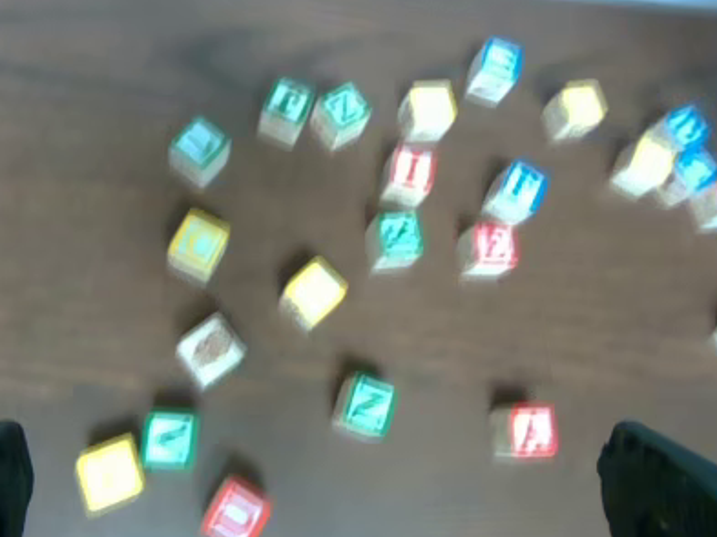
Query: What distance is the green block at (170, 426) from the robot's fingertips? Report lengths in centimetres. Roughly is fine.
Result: 28 cm
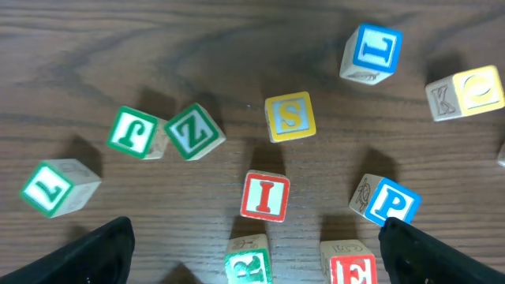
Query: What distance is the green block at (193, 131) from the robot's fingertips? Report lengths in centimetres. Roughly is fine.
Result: 10 cm
